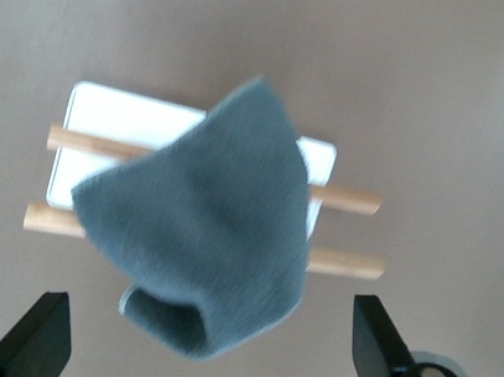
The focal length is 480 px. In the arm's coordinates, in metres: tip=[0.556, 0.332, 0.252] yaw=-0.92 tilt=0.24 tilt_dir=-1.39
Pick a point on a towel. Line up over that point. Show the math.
Towel: at (199, 220)
Going straight down, the gripper lands at: (190, 221)
Offset right in the image ≈ 0.005 m
Offset up in the image ≈ -0.001 m
Image right, in the arm's axes = (cos(yaw), sin(yaw)) = (cos(-0.92), sin(-0.92)) = (0.606, -0.796)
Image up, in the arm's axes = (-sin(yaw), cos(yaw)) = (0.796, 0.606)
Move = offset right * image right + offset up * image up = 0.005 * (0.606, -0.796) + (-0.001) * (0.796, 0.606) = (0.002, -0.005) m
New position = tip + move = (0.556, 0.332) + (0.002, -0.005) = (0.558, 0.327) m
Length of the move = sqrt(0.002^2 + (-0.005)^2) = 0.005 m
Lined up already (within 0.02 m)? 0.005 < 0.02, so yes
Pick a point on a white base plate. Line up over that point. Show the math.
White base plate: at (100, 110)
Going straight down, the gripper lands at: (190, 221)
Offset right in the image ≈ -0.051 m
Offset up in the image ≈ 0.027 m
Image right, in the arm's axes = (cos(yaw), sin(yaw)) = (cos(-0.92), sin(-0.92)) = (0.606, -0.796)
Image up, in the arm's axes = (-sin(yaw), cos(yaw)) = (0.796, 0.606)
Move = offset right * image right + offset up * image up = -0.051 * (0.606, -0.796) + 0.027 * (0.796, 0.606) = (-0.009, 0.057) m
New position = tip + move = (0.556, 0.332) + (-0.009, 0.057) = (0.547, 0.389) m
Length of the move = sqrt((-0.009)^2 + 0.057^2) = 0.058 m
Lined up already (within 0.02 m)? 0.058 >= 0.02, so no
